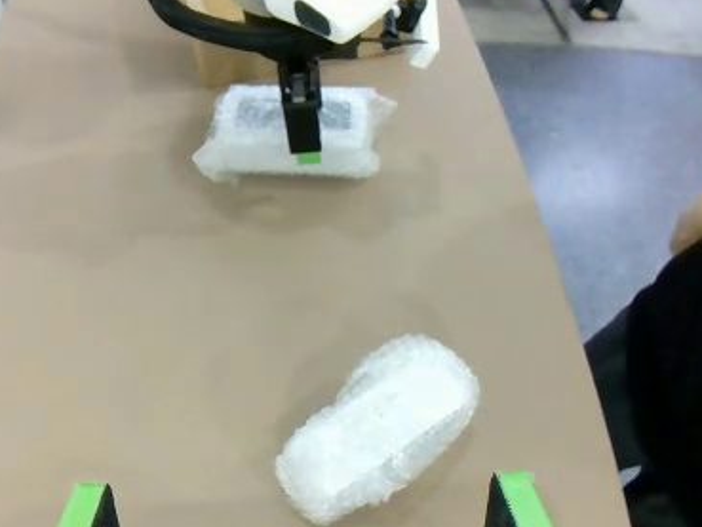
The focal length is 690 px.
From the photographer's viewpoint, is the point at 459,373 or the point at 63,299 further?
the point at 63,299

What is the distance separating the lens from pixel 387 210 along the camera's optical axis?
65.9 centimetres

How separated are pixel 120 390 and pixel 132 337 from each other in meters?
0.05

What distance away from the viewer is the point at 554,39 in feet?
7.51

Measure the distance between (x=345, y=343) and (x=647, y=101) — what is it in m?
1.98

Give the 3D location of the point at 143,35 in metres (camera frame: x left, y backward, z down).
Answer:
(0.246, -0.783, -0.279)

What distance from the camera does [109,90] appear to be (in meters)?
0.73

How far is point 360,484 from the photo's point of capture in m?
0.43

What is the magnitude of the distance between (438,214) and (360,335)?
0.15 meters

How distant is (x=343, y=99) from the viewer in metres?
0.66

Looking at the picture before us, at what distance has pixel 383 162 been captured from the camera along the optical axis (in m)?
0.69

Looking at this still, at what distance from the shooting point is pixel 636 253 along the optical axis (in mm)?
1810

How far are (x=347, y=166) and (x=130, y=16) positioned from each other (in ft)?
1.25

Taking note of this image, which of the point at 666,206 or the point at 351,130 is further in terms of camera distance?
the point at 666,206

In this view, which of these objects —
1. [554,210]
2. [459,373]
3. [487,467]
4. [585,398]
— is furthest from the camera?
[554,210]

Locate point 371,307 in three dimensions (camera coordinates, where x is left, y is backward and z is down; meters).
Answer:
(-0.018, -0.599, 0.038)

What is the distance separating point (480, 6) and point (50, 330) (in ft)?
7.12

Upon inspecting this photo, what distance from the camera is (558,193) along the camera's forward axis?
6.226ft

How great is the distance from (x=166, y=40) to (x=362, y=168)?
315 mm

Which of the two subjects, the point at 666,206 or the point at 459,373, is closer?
the point at 459,373

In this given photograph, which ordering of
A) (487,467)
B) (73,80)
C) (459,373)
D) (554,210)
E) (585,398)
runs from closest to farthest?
(459,373), (487,467), (585,398), (73,80), (554,210)

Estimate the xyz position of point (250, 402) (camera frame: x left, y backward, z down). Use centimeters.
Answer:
(8.0, -54.2, 11.1)

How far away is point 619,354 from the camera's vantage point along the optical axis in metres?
0.77
